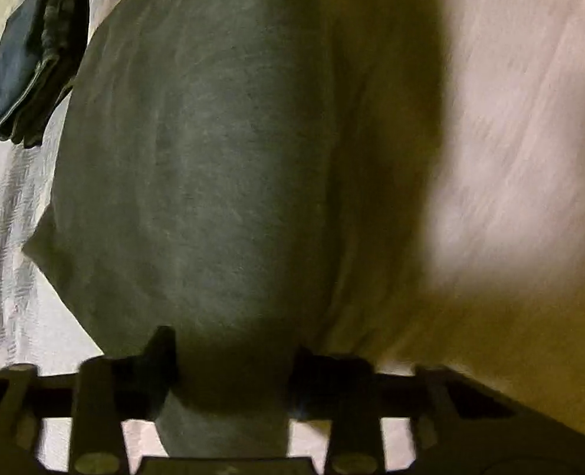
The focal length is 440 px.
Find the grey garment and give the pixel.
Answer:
[201, 121]

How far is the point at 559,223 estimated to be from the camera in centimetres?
11.1

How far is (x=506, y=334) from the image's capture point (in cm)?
11.8

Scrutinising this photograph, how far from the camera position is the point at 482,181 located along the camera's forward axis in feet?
0.423

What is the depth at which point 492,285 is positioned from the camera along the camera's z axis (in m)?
0.124

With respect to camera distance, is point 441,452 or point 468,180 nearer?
point 441,452

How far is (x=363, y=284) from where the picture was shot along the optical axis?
15.5 cm

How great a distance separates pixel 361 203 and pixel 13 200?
609 mm

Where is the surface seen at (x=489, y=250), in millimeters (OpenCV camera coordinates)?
(61, 4, 126)

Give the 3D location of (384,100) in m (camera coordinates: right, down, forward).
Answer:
(0.035, -0.050, 0.156)

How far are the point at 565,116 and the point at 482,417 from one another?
0.088m

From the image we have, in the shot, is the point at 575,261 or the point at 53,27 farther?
the point at 53,27

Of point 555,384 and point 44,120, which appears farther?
point 44,120

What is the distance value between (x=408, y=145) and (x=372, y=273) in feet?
0.152

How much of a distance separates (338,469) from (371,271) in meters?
0.097

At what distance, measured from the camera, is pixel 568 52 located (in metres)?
0.107

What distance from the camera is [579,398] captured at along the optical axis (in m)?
0.100

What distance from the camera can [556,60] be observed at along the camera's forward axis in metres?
0.110
